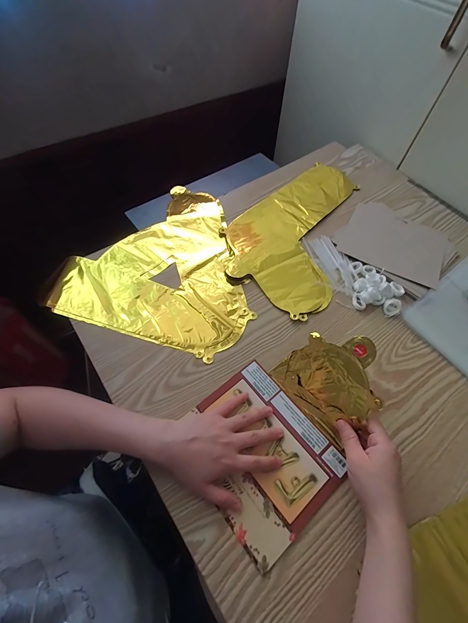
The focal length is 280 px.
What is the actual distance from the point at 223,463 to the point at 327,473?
0.458ft

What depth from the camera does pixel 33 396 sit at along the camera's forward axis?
0.34m

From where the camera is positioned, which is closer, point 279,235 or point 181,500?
point 181,500

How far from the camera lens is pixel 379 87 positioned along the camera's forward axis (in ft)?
3.53

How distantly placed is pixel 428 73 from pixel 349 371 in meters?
1.29

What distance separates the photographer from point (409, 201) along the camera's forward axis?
0.65 meters

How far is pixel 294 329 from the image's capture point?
1.536ft

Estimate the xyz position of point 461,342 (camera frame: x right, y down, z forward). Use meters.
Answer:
(0.378, 0.052, 0.461)

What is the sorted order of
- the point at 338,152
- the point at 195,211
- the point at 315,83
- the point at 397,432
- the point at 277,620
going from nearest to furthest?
the point at 277,620 < the point at 397,432 < the point at 195,211 < the point at 338,152 < the point at 315,83

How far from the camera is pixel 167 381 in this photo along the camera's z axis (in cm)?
41.4

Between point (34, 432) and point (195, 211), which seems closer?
point (34, 432)

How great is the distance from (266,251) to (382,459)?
0.38 meters

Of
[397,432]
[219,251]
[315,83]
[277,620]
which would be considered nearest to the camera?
[277,620]

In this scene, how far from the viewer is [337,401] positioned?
14.33 inches

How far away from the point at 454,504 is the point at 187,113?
1108mm

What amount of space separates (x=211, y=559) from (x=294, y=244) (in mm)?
510

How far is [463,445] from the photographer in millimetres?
386

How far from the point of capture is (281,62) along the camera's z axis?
1025 mm

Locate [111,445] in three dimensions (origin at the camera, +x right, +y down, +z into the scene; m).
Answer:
(-0.147, 0.161, 0.335)

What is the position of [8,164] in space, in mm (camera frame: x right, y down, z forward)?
(-562, -365, 692)

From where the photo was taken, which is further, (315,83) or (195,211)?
(315,83)

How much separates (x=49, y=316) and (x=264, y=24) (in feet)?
4.38

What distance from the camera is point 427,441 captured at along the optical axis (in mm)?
388
